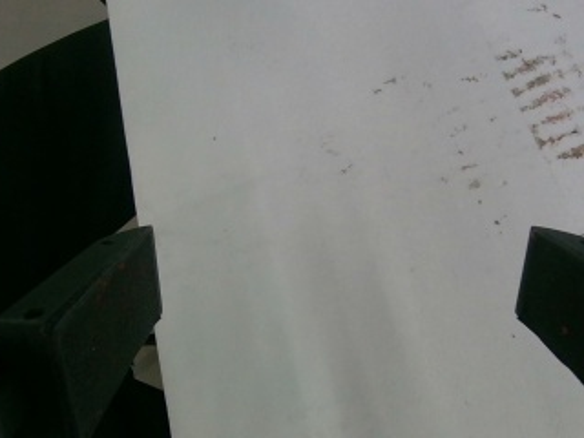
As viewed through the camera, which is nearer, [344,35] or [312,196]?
[312,196]

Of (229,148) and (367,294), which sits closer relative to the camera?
(367,294)

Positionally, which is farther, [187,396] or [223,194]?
[223,194]

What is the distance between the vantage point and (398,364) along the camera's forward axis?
0.19 metres

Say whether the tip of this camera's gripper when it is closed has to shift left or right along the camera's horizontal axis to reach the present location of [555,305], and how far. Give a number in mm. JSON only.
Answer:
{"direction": "right", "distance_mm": 46}

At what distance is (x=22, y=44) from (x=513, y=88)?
4.847 feet

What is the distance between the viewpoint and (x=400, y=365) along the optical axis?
0.19m

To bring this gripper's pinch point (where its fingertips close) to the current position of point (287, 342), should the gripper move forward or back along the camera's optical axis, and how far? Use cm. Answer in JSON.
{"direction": "forward", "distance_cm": 8.9}

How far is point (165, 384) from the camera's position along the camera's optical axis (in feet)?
0.67

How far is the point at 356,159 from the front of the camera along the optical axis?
220 mm

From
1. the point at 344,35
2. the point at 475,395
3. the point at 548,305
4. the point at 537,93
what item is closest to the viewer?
the point at 548,305

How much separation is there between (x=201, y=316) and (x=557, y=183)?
0.650 ft

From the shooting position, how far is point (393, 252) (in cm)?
20.5

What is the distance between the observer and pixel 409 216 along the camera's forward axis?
20.8 centimetres

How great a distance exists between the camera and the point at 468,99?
22.0 cm

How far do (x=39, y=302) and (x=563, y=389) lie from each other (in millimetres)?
210

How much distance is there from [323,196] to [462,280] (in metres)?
0.08

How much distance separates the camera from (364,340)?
19.6cm

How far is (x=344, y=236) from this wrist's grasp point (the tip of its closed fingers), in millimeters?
100

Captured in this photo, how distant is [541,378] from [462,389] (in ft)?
0.12

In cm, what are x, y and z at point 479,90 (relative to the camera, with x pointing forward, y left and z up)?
(22.0, -10.6, 7.3)

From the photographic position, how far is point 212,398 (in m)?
0.20

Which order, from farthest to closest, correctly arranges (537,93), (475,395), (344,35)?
(344,35), (537,93), (475,395)

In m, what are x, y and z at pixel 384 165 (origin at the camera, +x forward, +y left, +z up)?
(0.217, -0.051, 0.030)

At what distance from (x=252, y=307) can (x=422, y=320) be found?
86 mm

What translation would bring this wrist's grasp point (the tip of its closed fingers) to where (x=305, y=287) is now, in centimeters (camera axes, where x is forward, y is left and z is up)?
(9.4, 0.4, -2.9)

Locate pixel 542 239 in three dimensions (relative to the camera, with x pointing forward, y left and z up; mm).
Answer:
(87, -56, -5)
